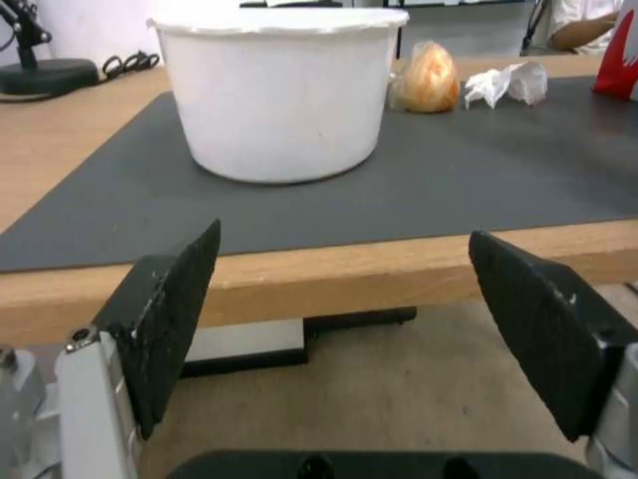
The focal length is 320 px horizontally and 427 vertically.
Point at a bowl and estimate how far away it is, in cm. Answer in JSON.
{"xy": [280, 94], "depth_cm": 22.0}
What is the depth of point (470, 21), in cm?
290.6
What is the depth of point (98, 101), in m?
0.484
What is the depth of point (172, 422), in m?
1.001
